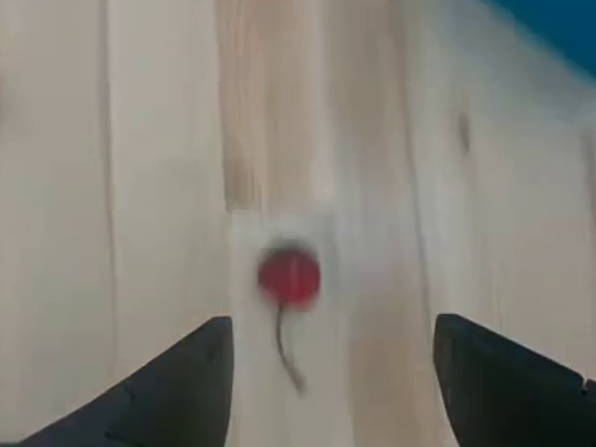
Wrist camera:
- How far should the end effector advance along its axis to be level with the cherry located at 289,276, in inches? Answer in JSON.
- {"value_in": 3.1}
